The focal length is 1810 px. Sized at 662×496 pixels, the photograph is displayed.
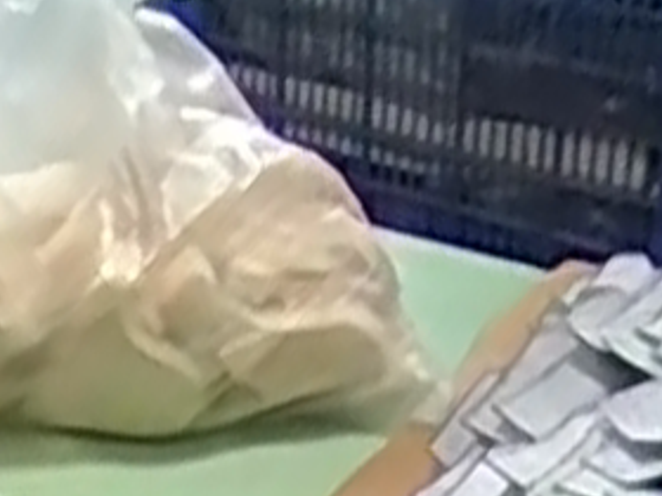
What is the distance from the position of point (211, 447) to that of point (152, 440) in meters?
0.030

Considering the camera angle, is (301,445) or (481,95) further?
(481,95)

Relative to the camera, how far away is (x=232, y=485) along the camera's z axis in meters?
0.912

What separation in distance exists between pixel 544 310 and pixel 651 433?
0.630 feet

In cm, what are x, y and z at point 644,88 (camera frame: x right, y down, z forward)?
(26.9, -13.8, 160.5)

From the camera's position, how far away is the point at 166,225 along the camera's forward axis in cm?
85.9

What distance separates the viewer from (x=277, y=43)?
1.828 m

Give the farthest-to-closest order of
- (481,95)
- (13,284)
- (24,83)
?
(481,95) → (24,83) → (13,284)

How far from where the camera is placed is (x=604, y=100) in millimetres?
1639

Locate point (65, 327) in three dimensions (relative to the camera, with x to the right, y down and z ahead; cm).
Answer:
(-12.5, 3.7, 84.8)

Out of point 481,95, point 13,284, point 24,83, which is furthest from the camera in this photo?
point 481,95

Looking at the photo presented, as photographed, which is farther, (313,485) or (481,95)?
(481,95)

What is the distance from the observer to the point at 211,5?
1861 mm

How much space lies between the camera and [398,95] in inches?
70.27

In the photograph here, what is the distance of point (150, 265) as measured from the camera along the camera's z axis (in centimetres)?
84.5

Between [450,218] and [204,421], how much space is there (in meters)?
0.937

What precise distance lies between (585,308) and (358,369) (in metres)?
0.146

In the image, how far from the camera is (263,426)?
90.4cm

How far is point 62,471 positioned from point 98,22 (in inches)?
9.19

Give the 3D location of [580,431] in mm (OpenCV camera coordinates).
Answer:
(111, 82, 834)

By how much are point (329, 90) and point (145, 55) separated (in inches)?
33.11

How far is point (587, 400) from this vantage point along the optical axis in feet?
2.813
